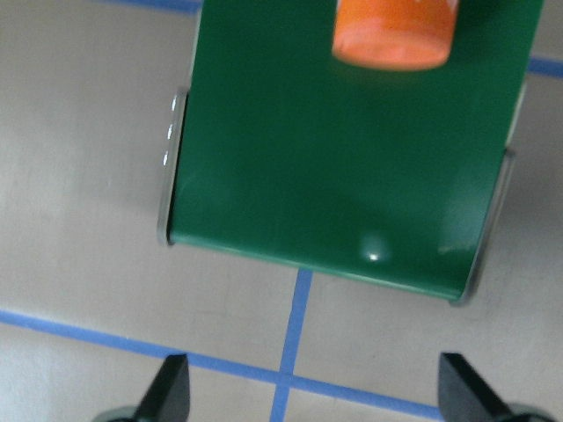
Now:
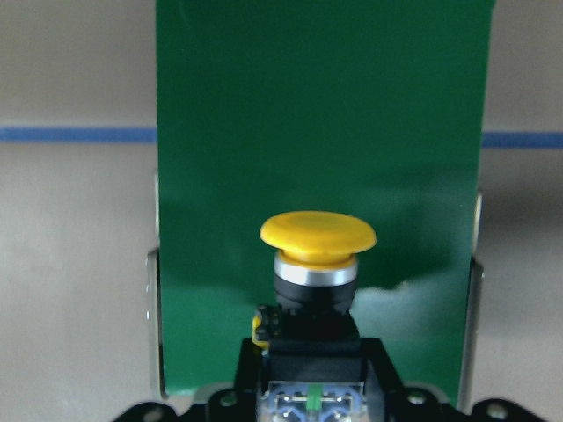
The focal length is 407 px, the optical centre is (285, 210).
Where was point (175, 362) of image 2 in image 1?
[185, 205]
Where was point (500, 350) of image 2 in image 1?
[501, 280]
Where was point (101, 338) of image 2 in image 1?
[101, 204]
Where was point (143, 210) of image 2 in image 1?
[169, 77]
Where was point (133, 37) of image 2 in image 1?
out of view
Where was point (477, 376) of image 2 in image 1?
[472, 304]
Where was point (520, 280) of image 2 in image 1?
[533, 211]
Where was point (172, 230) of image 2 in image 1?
[208, 63]
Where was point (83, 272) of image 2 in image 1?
[95, 132]
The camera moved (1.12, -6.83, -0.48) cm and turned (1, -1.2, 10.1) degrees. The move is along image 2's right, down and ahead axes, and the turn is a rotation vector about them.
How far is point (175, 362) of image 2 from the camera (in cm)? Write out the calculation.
Same point in image 1: (185, 205)
Lens distortion: small
Without the rotation = (185, 205) rotated by (-1, 1.2, -10.1) degrees = (195, 229)
Disparity in y = 229 - 362 = -133 px
Pixels from centre = 229 - 210 = 19 px
Depth = (focal length * move down - pixels from centre * move ahead) / disparity = (407 * (-6.83) - 19 * (-0.48)) / (-133) = (-2779.81 - (-9.12)) / (-133) = -2770.69 / (-133) = 20.8 cm
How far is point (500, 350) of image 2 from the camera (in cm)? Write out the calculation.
Same point in image 1: (501, 280)
Lens distortion: small
Without the rotation = (501, 280) rotated by (-1, 1.2, -10.1) degrees = (522, 248)
Disparity in y = 248 - 350 = -102 px
Pixels from centre = 248 - 210 = 38 px
Depth = (focal length * move down - pixels from centre * move ahead) / disparity = (407 * (-6.83) - 38 * (-0.48)) / (-102) = (-2779.81 - (-18.24)) / (-102) = -2761.57 / (-102) = 27.1 cm
